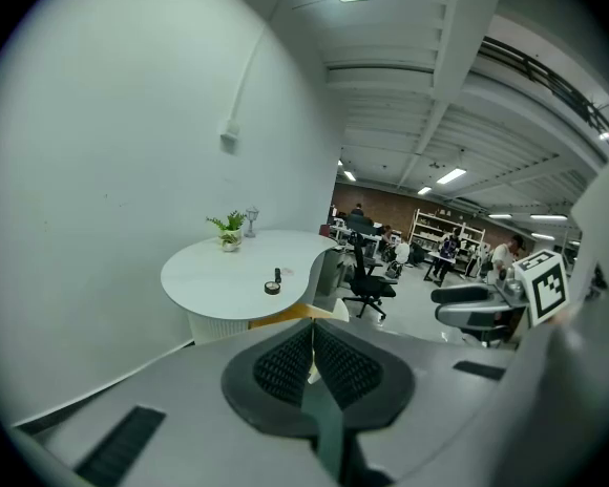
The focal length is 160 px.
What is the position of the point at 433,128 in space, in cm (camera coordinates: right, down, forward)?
(173.7, -157.5, 147.3)

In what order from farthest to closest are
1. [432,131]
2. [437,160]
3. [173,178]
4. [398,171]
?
[398,171], [437,160], [432,131], [173,178]

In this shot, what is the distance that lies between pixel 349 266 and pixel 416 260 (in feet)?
9.765

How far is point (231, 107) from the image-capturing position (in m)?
0.656

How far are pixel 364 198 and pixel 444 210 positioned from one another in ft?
8.970

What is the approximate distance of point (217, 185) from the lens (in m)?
0.778

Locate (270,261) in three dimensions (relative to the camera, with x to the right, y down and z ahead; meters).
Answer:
(-0.150, 0.081, 0.687)

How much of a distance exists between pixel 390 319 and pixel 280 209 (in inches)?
82.42

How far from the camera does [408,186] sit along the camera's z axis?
4243 millimetres

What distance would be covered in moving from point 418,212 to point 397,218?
709mm

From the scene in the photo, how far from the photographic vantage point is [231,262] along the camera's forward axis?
606mm

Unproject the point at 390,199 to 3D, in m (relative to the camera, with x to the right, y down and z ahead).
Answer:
(2.693, -1.379, 4.500)

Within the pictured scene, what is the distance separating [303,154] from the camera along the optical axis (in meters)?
1.427

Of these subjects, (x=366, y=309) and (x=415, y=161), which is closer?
(x=366, y=309)

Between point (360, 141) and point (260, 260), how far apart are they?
3645 millimetres

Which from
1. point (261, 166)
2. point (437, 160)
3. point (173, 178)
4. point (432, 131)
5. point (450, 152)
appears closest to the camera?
point (173, 178)

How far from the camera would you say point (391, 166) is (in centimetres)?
384.5

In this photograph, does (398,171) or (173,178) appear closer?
(173,178)

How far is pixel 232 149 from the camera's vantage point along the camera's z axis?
0.776m

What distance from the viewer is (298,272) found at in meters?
0.646

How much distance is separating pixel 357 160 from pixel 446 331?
450.8 cm

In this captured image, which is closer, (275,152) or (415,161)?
(275,152)

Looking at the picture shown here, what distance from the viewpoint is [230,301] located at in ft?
1.297
